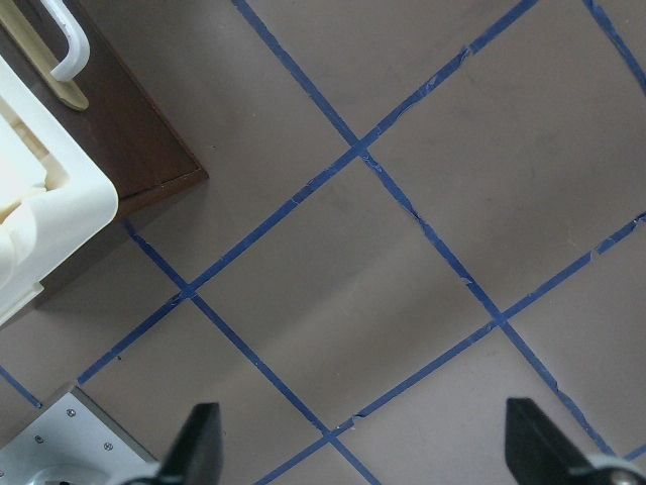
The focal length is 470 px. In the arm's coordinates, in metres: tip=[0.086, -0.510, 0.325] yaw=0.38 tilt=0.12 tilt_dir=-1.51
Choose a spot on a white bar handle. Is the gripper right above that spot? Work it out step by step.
White bar handle: at (75, 61)
Going straight down, the gripper lands at: (351, 230)
Error right in the image ≈ -0.175 m
Error up in the image ≈ 0.144 m
Image right, in the arm's axes = (cos(yaw), sin(yaw)) = (cos(0.38), sin(0.38)) = (0.929, 0.371)
Image up, in the arm's axes = (-sin(yaw), cos(yaw)) = (-0.371, 0.929)
Move = error right * image right + error up * image up = -0.175 * (0.929, 0.371) + 0.144 * (-0.371, 0.929) = (-0.216, 0.069) m
Goal = tip + move = (0.086, -0.510) + (-0.216, 0.069) = (-0.130, -0.441) m
Distance to move = sqrt((-0.216)^2 + 0.069^2) = 0.227 m
Lined up (within 0.02 m)? 0.227 >= 0.02, so no
